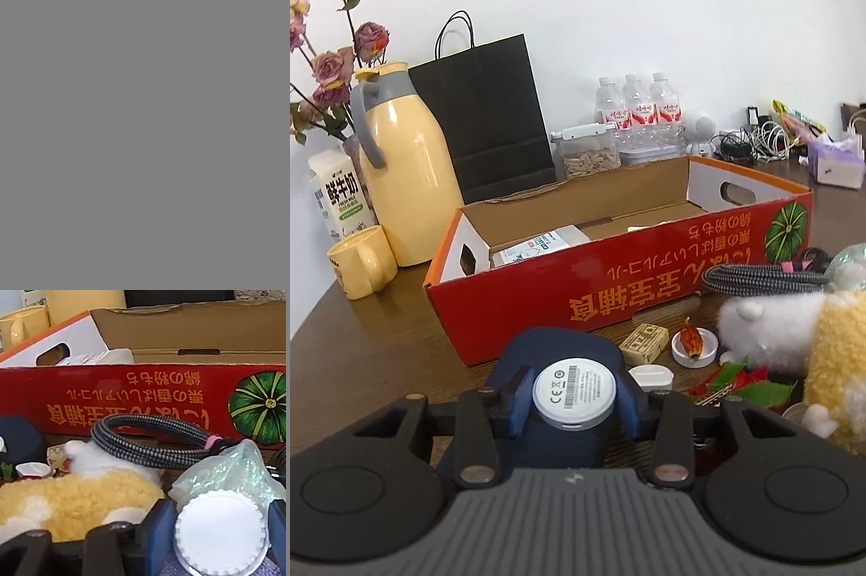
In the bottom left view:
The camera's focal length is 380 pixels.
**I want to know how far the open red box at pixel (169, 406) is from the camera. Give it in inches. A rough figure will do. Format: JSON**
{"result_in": 12}

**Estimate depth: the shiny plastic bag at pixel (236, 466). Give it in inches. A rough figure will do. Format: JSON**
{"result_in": 6}

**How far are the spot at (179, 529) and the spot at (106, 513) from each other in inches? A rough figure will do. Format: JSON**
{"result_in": 2}

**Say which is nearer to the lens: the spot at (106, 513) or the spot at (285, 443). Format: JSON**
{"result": "spot at (106, 513)"}

